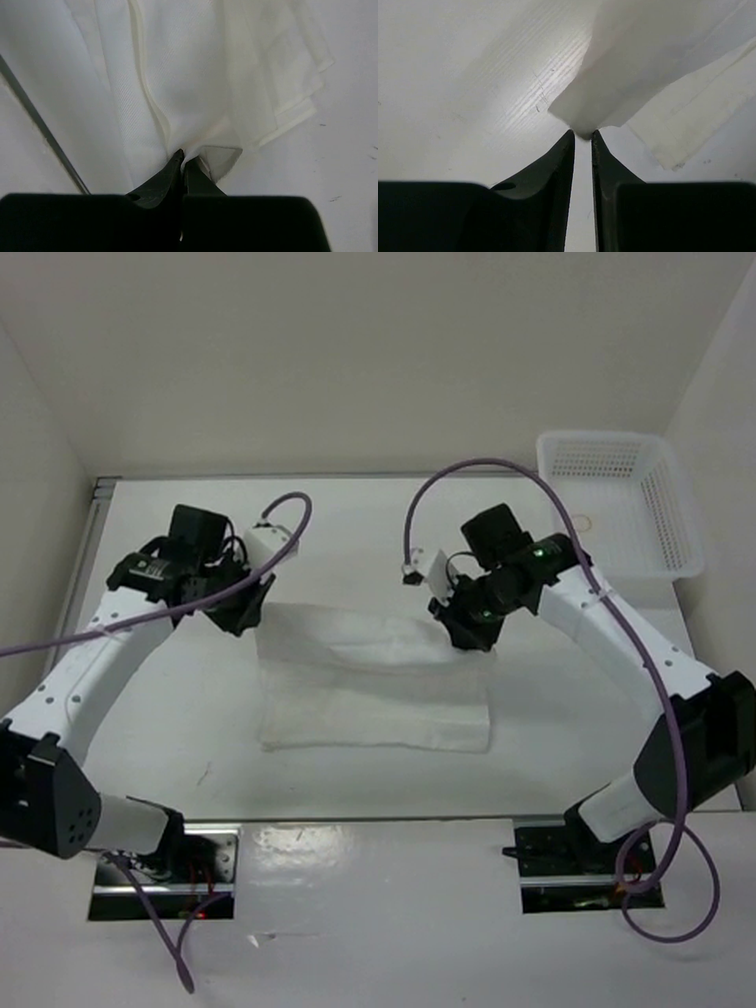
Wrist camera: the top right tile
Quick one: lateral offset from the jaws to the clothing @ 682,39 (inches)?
right 3.8in

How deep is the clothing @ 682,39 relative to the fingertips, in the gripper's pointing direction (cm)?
14.8cm

